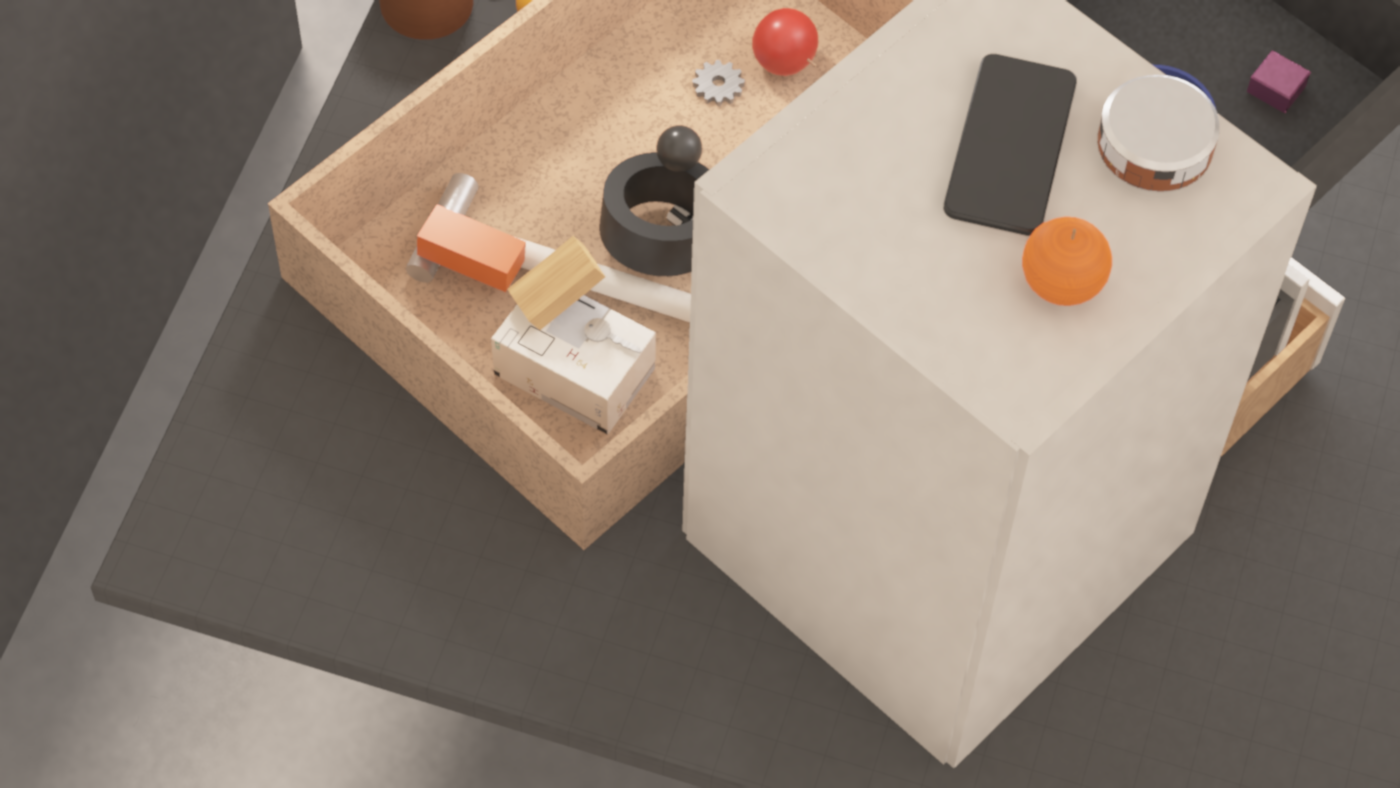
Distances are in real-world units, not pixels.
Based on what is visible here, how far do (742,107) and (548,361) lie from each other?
37.6cm

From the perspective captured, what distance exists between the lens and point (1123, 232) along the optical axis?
82.72 inches

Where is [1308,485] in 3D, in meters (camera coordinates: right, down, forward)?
(0.544, 0.082, 2.613)

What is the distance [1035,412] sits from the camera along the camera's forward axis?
6.636ft

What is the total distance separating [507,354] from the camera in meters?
2.603

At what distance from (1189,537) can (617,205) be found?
59.2cm

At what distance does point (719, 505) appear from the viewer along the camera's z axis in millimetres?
2465

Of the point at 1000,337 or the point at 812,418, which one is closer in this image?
the point at 1000,337

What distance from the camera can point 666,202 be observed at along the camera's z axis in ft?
8.946

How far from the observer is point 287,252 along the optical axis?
264.4 centimetres

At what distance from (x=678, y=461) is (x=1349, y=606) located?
601mm

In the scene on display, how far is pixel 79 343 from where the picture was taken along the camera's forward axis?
313.8cm

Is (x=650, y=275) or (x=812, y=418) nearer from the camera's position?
(x=812, y=418)

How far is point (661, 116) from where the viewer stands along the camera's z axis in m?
2.801

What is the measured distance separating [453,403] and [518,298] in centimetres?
11.1

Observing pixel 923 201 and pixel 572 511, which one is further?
pixel 572 511

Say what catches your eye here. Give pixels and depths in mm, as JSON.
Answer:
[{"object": "gear", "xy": [718, 91], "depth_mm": 2808}]

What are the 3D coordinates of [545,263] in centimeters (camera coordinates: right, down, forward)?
(-13.7, -11.6, 259.5)
